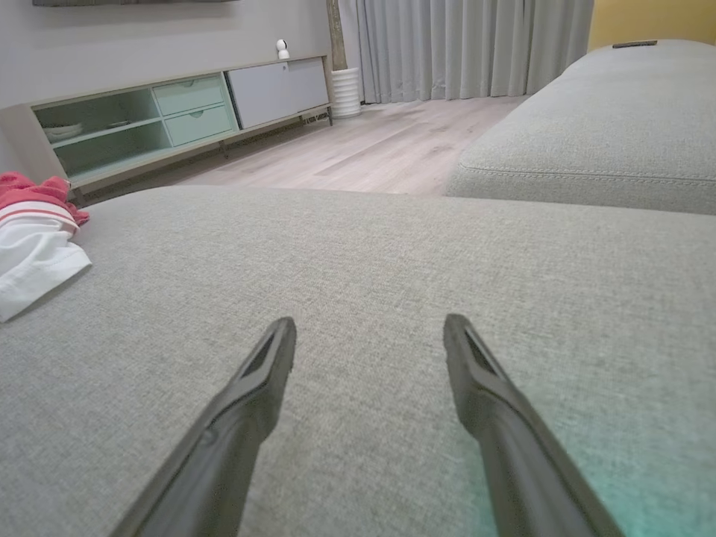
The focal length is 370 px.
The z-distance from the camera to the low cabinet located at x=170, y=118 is 79.3 in.
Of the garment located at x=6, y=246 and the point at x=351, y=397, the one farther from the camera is the garment located at x=6, y=246.
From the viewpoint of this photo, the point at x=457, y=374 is 3.5 in away.
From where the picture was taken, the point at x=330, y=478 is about 3.4 in away.
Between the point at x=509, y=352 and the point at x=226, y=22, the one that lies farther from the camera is the point at x=226, y=22.
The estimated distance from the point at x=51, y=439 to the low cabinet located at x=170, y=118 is 89.1 in.
